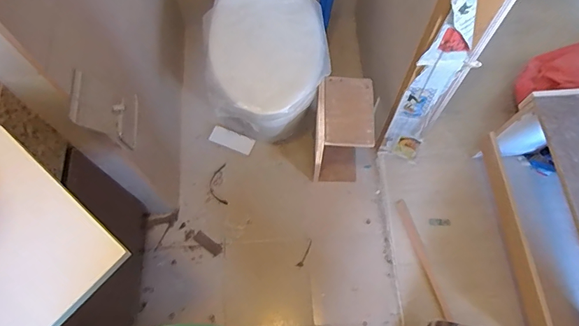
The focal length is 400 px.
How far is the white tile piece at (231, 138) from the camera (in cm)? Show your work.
Endpoints: (211, 132), (252, 148)
Real size ≈ 17.8 cm
Apparent size = √((252 - 211)² + (148 - 132)²) = 44 px
Distance = focal length × real size / apparent size = 400 × 17.8 / 44 = 161.8 cm
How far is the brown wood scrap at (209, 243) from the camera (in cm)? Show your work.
Endpoints: (195, 233), (221, 252)
Real size ≈ 11.8 cm
Apparent size = √((221 - 195)² + (252 - 233)²) = 32 px
Distance = focal length × real size / apparent size = 400 × 11.8 / 32 = 147.5 cm
